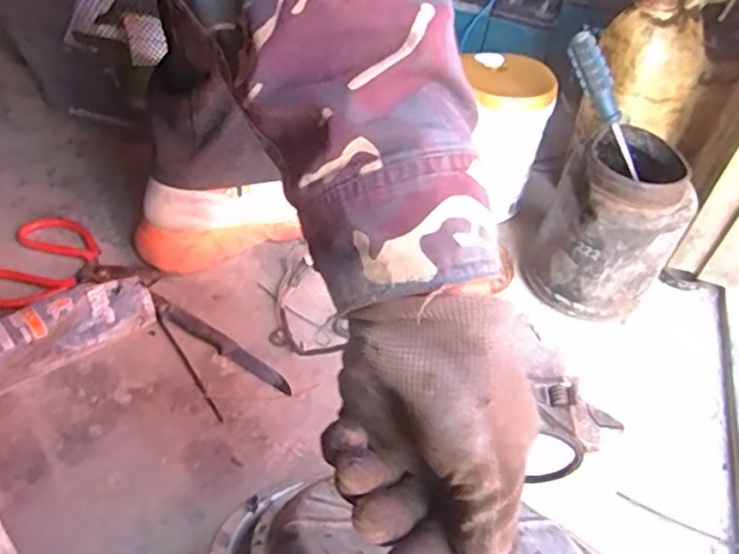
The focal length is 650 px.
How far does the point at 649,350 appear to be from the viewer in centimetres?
71.2

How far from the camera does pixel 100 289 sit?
2.059 ft

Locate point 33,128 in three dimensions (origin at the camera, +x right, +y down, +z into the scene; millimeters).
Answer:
(-452, -200, 868)

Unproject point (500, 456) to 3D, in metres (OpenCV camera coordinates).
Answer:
(0.053, 0.072, 0.259)

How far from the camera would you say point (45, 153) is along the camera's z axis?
2.749 ft

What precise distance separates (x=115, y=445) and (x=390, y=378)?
38.5cm

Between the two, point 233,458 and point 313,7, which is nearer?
point 313,7

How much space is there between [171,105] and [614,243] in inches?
17.18

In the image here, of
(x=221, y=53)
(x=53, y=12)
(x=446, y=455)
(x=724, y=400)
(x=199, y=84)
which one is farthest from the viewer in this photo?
(x=53, y=12)

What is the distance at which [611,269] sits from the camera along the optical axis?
0.652m

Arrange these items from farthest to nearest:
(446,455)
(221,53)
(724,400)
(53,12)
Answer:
(53,12) > (724,400) > (221,53) > (446,455)

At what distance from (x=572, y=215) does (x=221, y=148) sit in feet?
1.173

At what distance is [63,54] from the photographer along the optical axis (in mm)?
863

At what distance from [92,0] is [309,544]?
0.793m

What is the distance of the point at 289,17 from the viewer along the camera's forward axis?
275 millimetres

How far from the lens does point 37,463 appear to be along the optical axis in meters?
0.543

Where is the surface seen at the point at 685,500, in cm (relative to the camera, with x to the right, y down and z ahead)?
(27.7, 19.6, 56.7)

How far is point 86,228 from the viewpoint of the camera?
74.4 centimetres

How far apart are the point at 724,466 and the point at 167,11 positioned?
2.094ft

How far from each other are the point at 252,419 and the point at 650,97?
1.842 ft

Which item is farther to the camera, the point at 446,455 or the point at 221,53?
the point at 221,53

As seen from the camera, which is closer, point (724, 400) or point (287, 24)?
point (287, 24)

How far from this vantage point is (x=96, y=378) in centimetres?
61.2
